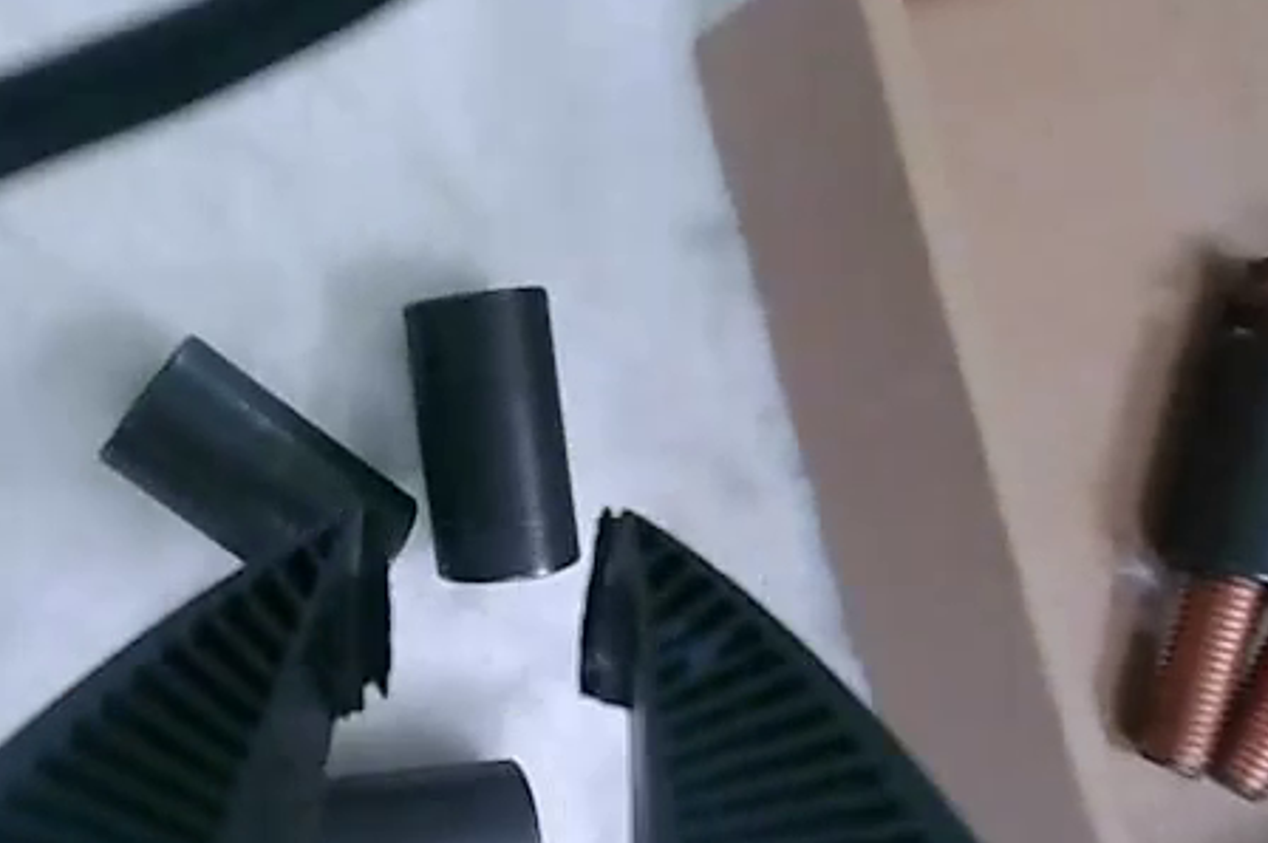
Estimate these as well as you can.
Vertical direction in the photo, the cardboard box at pixel (1037, 100) to the copper bolt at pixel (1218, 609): down.
Answer: to be horizontally centred in the photo, the copper bolt moves left.
